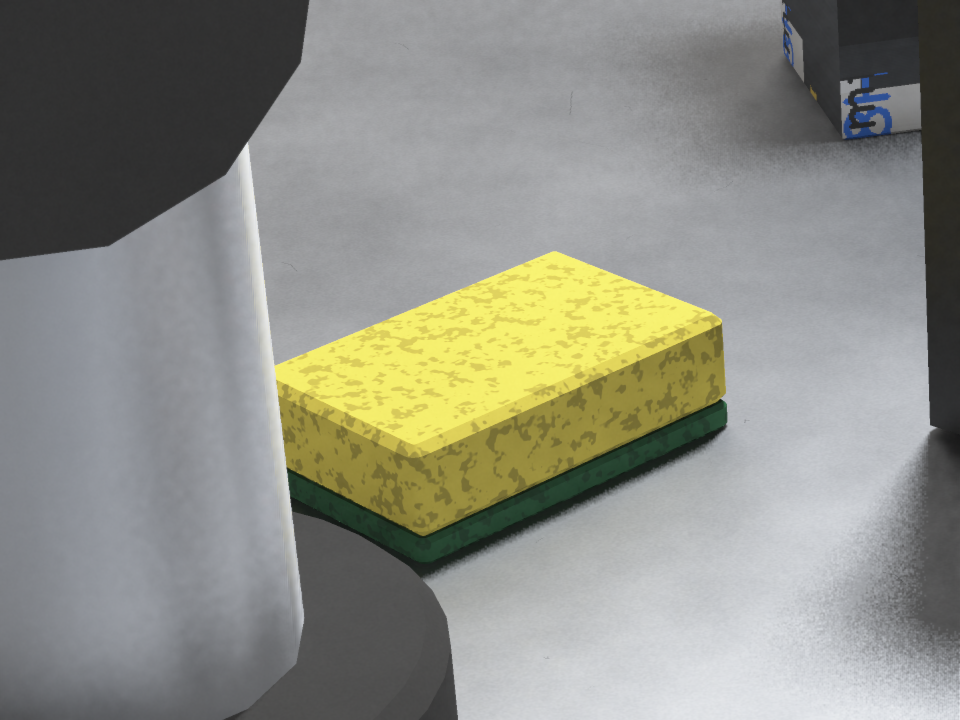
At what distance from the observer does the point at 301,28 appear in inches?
20.13

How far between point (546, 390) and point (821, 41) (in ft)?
0.734

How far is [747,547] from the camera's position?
0.694 meters

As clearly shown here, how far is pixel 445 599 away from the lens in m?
0.684

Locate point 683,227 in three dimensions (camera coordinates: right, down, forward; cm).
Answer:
(5.0, -3.3, 84.6)

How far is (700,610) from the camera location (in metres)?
0.672

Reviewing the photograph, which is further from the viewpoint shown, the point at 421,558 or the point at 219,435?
the point at 421,558

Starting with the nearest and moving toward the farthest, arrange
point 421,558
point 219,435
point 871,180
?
point 219,435 < point 421,558 < point 871,180

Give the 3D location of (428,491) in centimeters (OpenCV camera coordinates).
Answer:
(-1.0, 2.7, 69.1)

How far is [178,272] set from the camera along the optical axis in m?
0.547

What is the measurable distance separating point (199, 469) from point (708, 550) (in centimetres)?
16.3

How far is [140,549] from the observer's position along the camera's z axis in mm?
560

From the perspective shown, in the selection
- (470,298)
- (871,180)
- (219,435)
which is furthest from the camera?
(871,180)

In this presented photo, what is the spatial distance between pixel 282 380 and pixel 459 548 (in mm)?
54

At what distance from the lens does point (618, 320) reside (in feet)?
2.408

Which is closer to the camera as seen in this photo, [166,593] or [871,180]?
[166,593]

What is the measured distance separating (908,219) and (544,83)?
0.471ft

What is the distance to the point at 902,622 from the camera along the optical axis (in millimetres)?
661

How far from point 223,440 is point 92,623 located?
0.121 ft

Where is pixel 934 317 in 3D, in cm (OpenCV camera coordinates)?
(9.6, -0.9, 72.1)

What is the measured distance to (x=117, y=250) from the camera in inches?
21.22

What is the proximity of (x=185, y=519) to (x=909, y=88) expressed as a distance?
1.219 ft
